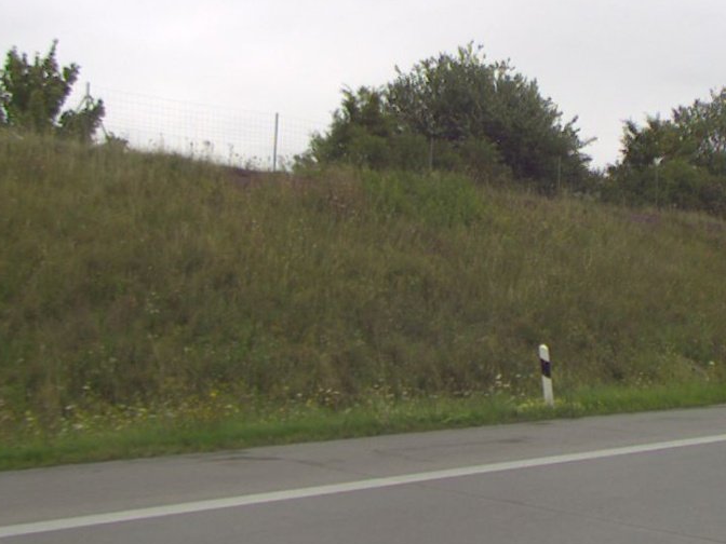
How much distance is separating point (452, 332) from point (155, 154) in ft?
28.6

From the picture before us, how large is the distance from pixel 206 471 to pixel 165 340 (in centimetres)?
687

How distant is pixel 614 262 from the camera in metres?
28.2

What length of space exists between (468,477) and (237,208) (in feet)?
49.2

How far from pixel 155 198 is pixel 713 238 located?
2115 cm

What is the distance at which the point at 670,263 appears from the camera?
30588 millimetres

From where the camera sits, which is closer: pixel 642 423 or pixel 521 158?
pixel 642 423

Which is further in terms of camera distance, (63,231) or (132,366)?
(63,231)

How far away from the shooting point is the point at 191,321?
17.8 metres

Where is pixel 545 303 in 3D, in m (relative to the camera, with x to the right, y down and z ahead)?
(4.03, 0.67, 23.42)

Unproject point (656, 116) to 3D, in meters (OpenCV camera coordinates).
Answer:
(11.85, -6.02, 42.85)

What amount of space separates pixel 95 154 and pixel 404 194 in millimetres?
8387

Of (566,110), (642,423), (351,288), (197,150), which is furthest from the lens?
(566,110)

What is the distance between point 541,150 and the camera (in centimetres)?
3812

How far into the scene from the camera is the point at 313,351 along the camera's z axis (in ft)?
57.6

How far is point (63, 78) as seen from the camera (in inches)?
1282

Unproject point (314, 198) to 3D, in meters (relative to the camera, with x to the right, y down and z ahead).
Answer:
(-1.11, -1.69, 25.95)

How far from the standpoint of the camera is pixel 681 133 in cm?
4733

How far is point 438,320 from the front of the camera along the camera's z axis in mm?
21056

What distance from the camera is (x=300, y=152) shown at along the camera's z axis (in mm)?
30546

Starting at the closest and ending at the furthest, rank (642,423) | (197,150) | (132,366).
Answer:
1. (642,423)
2. (132,366)
3. (197,150)

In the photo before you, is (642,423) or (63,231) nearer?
(642,423)

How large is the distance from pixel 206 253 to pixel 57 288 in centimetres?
368
